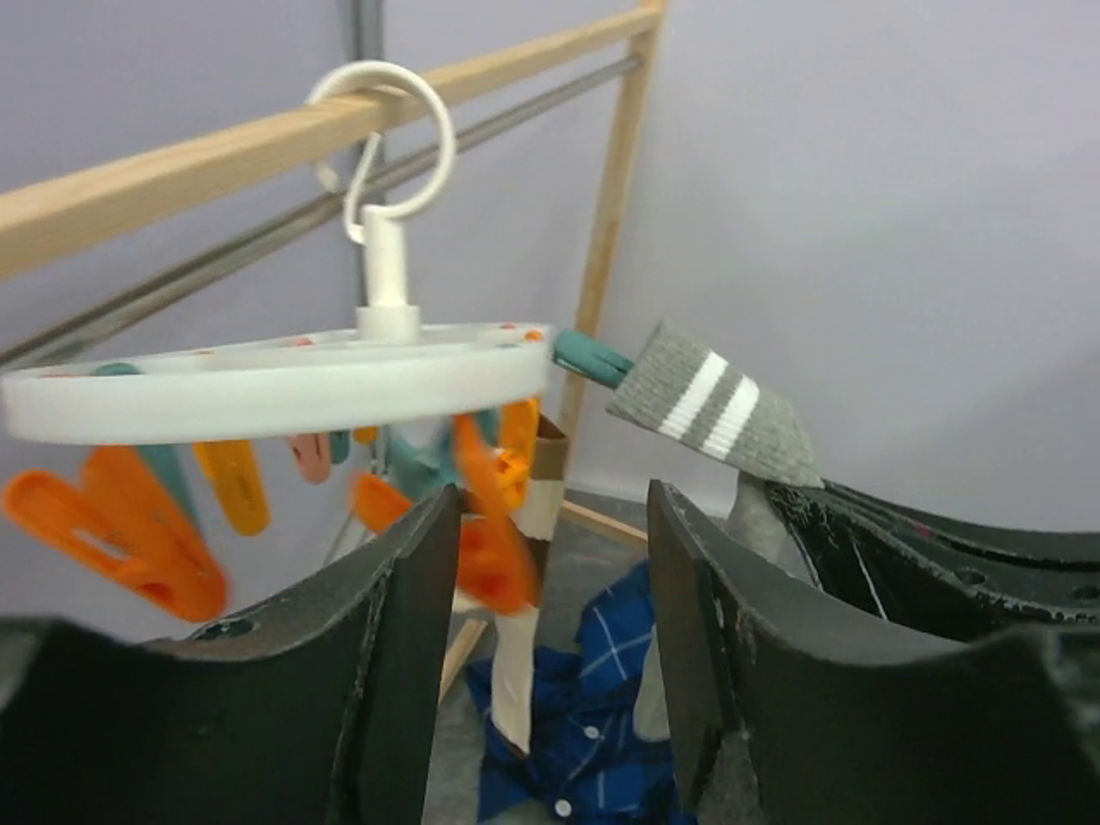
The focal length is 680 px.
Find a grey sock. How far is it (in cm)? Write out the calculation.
Location: (681, 391)
Edges: (634, 366), (812, 455)
Size in the image = sqrt((812 - 634)**2 + (455 - 366)**2) = 199 px
Actual size ~ 8.3 cm
Distance = focal length * actual size / size in the image = 680 * 8.3 / 199 = 28.4 cm
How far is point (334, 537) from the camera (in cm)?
87.8
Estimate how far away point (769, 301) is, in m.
0.77
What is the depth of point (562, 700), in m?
0.62
